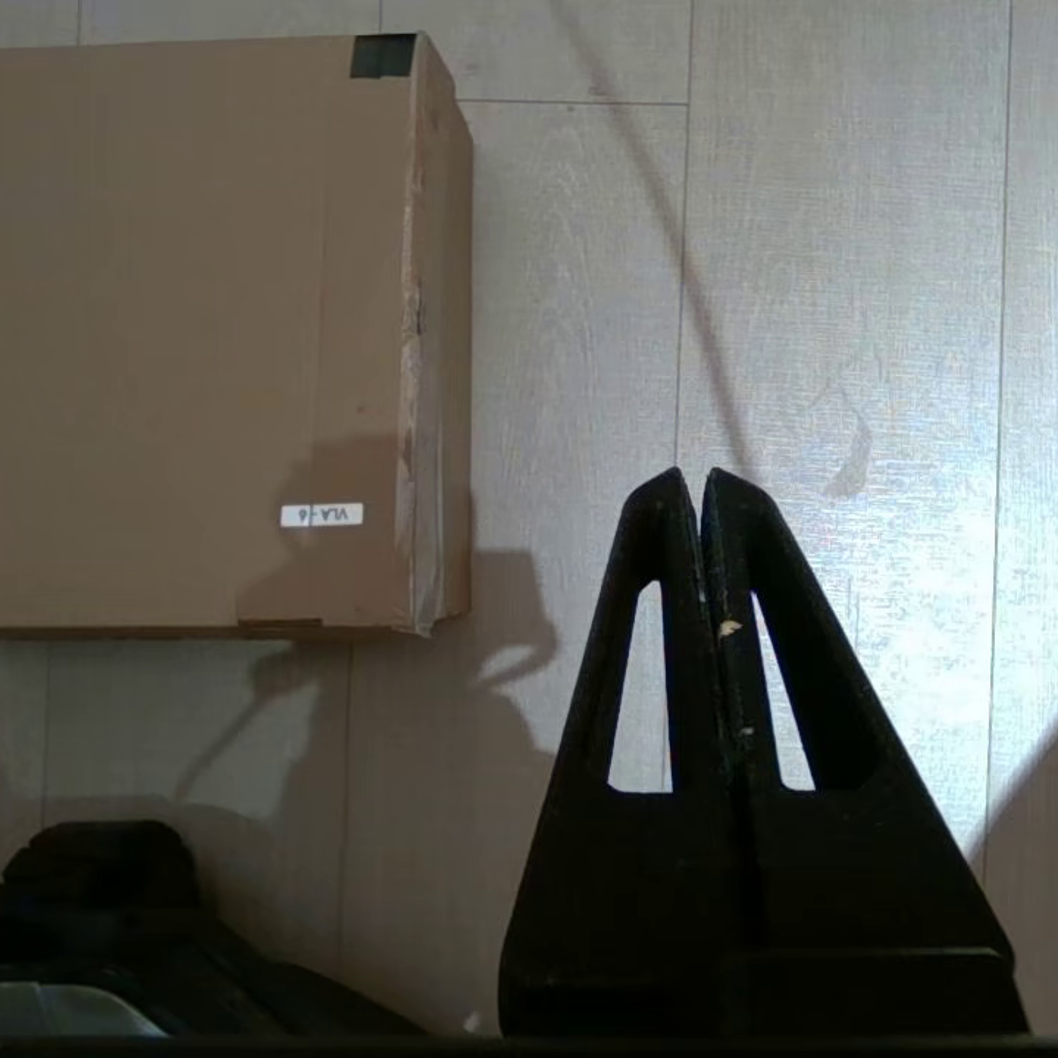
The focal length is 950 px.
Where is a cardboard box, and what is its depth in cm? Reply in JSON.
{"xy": [115, 413], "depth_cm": 47.4}
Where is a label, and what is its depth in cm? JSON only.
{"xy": [303, 516], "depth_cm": 46.1}
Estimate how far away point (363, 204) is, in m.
0.481
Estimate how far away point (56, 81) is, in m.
0.494
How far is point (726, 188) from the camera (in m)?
0.623
